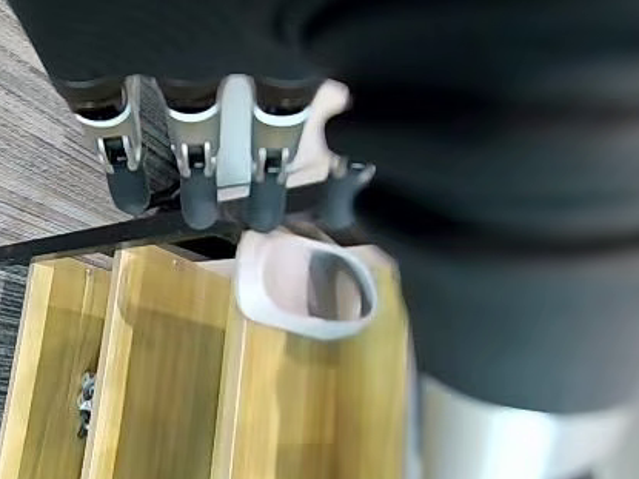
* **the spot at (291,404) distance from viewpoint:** 477 mm
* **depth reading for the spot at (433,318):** 62 mm
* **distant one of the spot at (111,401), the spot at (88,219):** The spot at (88,219)
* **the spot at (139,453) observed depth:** 494 mm
